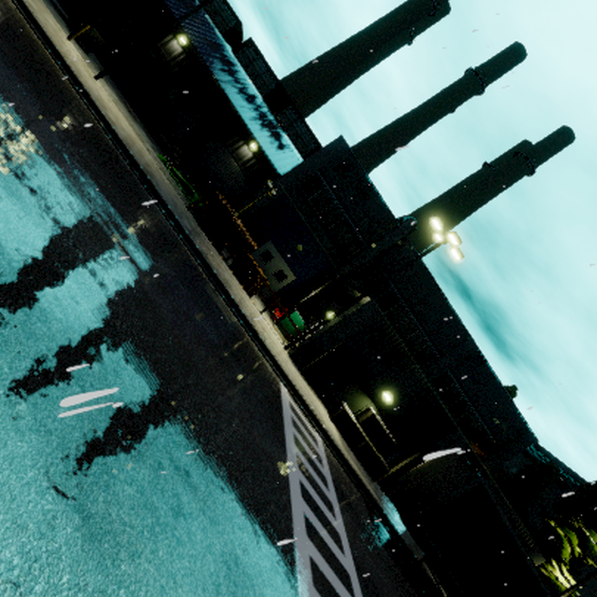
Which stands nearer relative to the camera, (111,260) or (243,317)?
(111,260)

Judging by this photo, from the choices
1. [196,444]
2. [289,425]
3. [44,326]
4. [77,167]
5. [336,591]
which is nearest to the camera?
[44,326]

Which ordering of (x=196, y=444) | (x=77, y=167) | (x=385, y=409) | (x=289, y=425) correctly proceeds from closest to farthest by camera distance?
(x=196, y=444), (x=77, y=167), (x=289, y=425), (x=385, y=409)

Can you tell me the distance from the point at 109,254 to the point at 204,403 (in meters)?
3.48

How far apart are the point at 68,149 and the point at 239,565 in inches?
385

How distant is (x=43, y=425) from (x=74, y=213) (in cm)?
548

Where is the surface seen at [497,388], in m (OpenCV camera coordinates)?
(13.69, 6.12, 33.06)

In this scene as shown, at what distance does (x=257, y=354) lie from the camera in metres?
17.4

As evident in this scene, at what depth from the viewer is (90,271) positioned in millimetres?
7884

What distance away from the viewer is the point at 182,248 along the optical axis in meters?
16.7

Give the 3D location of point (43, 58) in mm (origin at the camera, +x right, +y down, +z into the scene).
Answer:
(-8349, -7870, 14961)

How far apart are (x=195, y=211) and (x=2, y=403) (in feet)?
63.1

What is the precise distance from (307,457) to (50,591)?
11.4 m

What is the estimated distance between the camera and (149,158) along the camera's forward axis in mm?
21477

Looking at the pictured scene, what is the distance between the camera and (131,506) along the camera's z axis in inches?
201

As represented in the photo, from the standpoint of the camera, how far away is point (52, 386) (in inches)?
199

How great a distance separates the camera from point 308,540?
984 cm

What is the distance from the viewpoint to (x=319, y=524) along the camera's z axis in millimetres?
11259

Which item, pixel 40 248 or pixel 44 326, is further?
pixel 40 248

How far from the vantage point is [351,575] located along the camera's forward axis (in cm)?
1111

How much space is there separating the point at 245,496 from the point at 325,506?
536cm

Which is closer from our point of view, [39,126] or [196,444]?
[196,444]

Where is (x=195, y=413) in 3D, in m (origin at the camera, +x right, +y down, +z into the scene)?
(-1.82, 1.99, 8.35)
